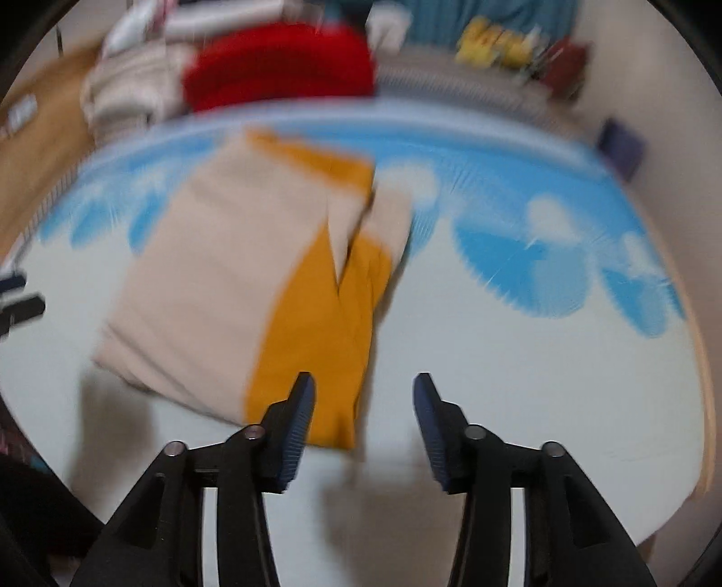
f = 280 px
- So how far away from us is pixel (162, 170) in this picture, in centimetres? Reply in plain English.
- The estimated depth of pixel (162, 170) from the camera is 47.2 cm.
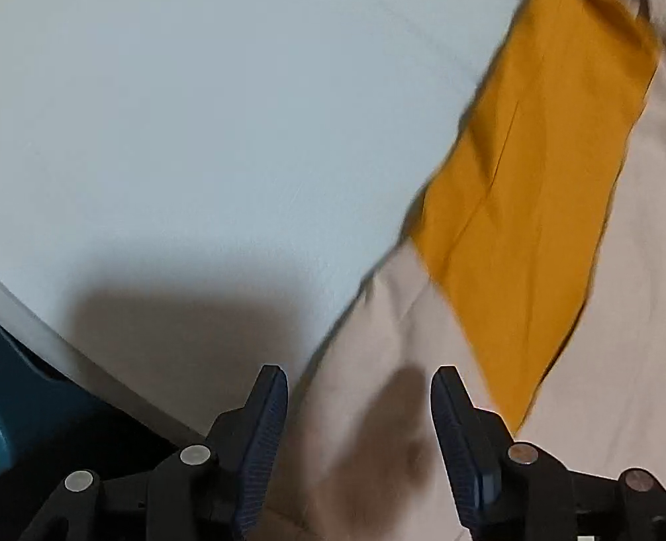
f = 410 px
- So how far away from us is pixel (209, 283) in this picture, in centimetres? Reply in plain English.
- The estimated depth of pixel (209, 283) from the camera is 15.1 cm.
